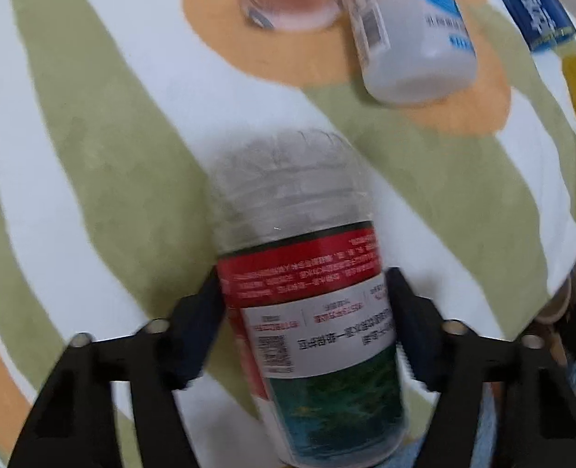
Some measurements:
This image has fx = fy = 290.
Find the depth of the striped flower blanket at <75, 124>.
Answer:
I'd say 12.2 cm.
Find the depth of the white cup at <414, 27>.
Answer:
I'd say 8.6 cm.
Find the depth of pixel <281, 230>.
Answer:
I'd say 8.6 cm.
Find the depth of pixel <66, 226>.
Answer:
I'd say 12.1 cm.
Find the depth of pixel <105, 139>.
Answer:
I'd say 12.4 cm.
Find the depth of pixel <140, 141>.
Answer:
I'd say 12.6 cm.
